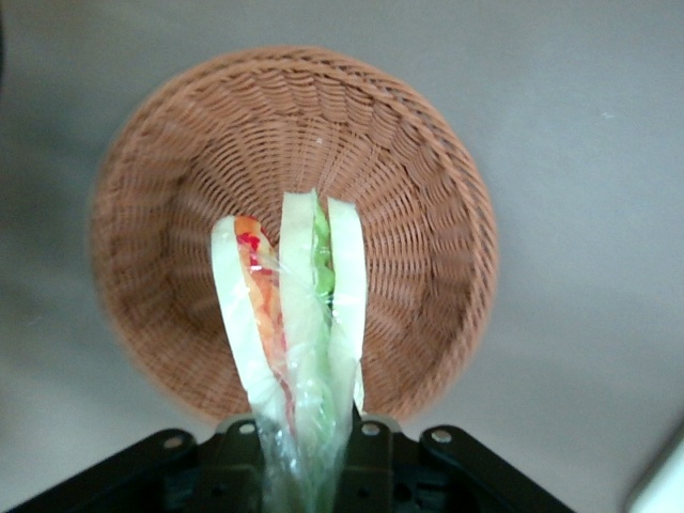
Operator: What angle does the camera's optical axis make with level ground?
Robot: 75°
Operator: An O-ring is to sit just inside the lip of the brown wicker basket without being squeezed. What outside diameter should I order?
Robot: 26.4 cm
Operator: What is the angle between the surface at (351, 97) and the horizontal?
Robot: 59°
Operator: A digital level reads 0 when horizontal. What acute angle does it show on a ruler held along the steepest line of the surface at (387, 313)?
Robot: 5°
